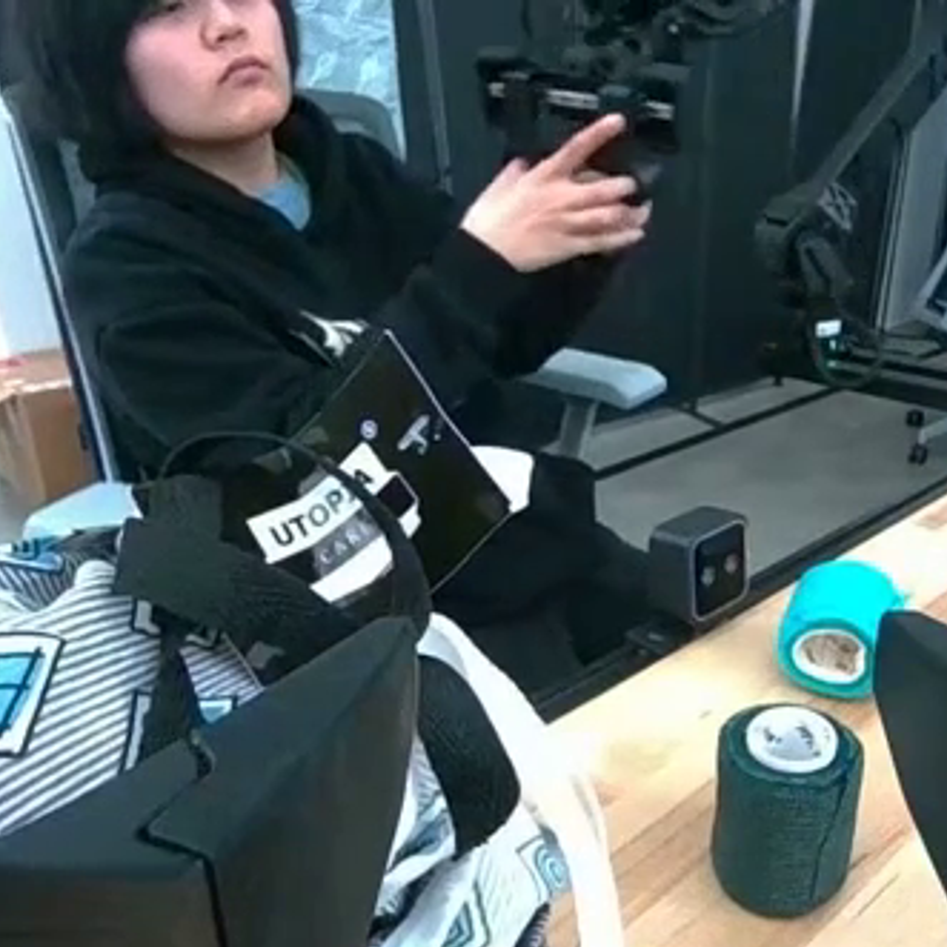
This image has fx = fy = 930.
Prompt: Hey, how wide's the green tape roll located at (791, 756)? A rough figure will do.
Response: about 42 mm

